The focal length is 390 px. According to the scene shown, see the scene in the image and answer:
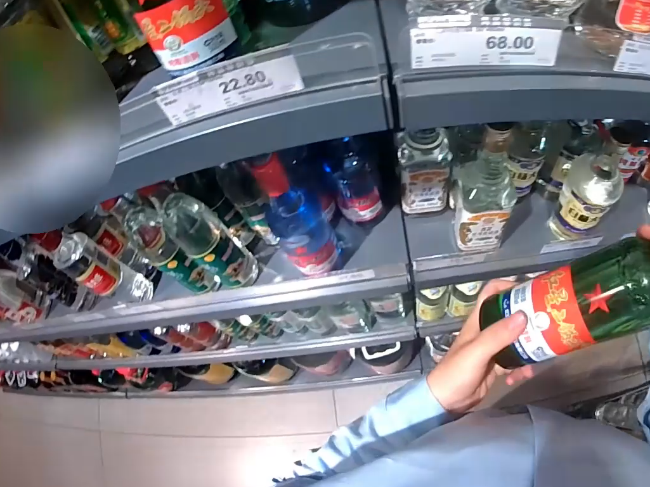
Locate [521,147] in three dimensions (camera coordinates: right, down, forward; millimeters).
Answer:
(246, -129, 447)

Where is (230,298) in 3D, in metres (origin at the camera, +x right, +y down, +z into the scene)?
(-0.159, 0.087, 0.630)

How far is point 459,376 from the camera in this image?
0.294 meters

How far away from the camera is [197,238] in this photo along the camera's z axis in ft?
1.823

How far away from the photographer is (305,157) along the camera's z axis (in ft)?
1.611

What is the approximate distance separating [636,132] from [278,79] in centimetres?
49.1

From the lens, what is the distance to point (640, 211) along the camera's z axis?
1.606ft

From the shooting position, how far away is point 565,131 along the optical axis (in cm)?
43.7

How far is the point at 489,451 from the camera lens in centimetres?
21.2

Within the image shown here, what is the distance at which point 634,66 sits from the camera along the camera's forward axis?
200mm

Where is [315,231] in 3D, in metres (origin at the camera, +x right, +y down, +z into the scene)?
(-0.011, -0.014, 0.469)

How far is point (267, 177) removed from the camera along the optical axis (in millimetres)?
391

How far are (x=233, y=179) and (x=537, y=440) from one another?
1.427ft

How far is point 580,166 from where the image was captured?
404 millimetres
